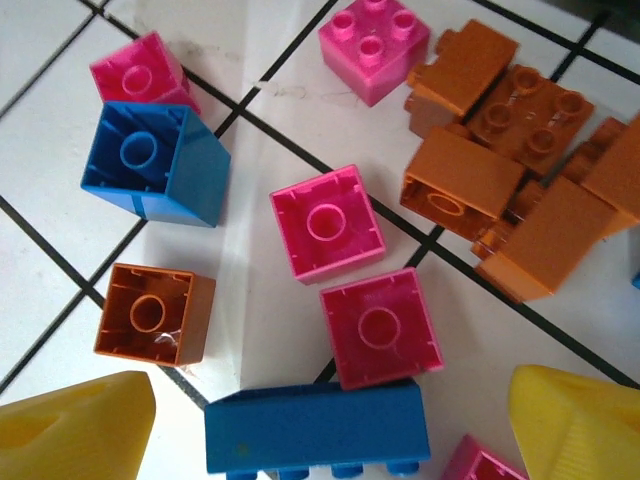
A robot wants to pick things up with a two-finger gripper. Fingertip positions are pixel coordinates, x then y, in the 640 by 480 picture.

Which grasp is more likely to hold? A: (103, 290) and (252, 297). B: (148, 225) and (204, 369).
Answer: A

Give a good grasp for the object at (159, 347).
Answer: [[75, 369], [269, 255]]

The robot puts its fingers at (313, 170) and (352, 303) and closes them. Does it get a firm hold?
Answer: Yes

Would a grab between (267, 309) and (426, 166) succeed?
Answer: No

